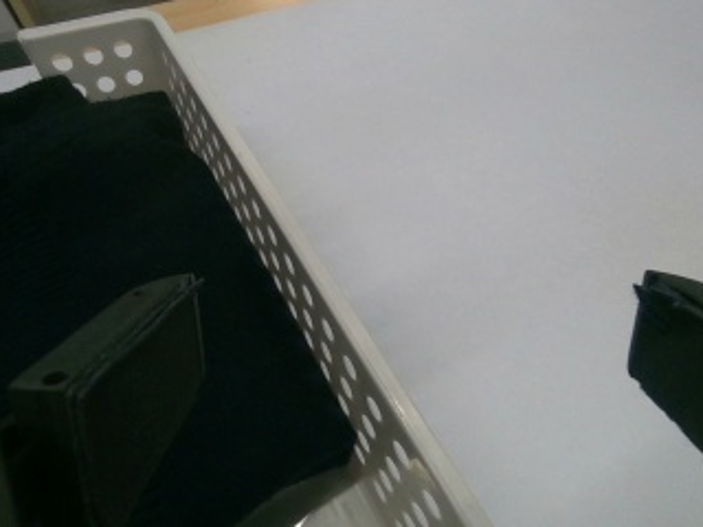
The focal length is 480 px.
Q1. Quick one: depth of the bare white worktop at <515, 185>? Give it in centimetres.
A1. 29.6 cm.

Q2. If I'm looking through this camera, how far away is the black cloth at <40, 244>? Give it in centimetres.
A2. 21.3 cm.

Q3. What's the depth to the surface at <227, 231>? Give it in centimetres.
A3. 22.2 cm.

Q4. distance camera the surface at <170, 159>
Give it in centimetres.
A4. 24.4 cm.

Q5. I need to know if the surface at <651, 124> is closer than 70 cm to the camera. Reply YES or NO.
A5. YES.

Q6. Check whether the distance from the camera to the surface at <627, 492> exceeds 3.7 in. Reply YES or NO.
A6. YES.

